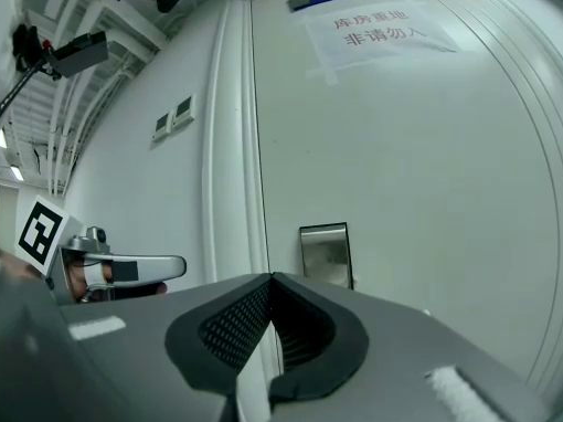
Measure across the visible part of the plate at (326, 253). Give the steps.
Real size ≈ 6.8 cm
Edges: (301, 260), (351, 255)
Size in the image = √((351 − 301)² + (260 − 255)²) = 50 px
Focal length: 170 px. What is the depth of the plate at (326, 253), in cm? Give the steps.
Distance = focal length × real size / size in the image = 170 × 6.8 / 50 = 23.1 cm
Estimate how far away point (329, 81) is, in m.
0.257
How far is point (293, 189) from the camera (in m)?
0.258
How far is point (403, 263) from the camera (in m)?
0.176
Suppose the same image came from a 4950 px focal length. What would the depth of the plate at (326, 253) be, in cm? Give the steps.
Distance = focal length × real size / size in the image = 4950 × 6.8 / 50 = 673.2 cm
